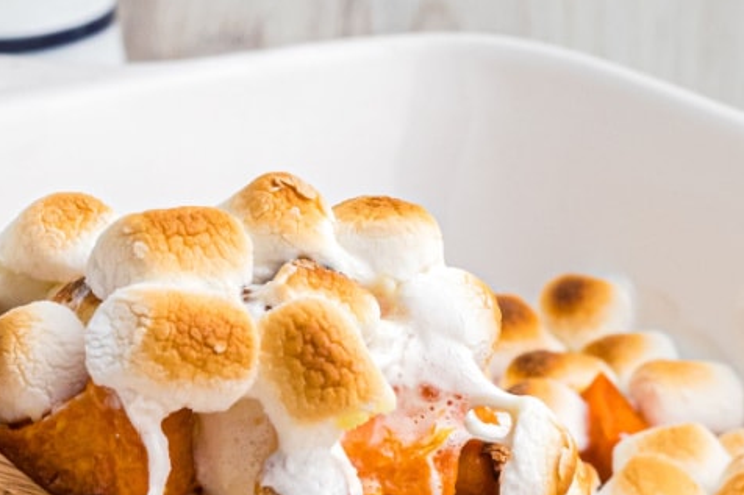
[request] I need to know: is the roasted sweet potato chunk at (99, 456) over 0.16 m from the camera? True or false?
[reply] true
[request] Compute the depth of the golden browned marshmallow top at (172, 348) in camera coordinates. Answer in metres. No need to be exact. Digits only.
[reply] 0.37
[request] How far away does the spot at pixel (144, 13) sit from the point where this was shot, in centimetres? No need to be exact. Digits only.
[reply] 81
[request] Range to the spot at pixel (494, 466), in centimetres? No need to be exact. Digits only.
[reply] 39
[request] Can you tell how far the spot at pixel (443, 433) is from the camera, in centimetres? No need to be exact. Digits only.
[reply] 39
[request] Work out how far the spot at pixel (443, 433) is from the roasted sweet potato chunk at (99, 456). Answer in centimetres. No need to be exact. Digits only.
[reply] 4
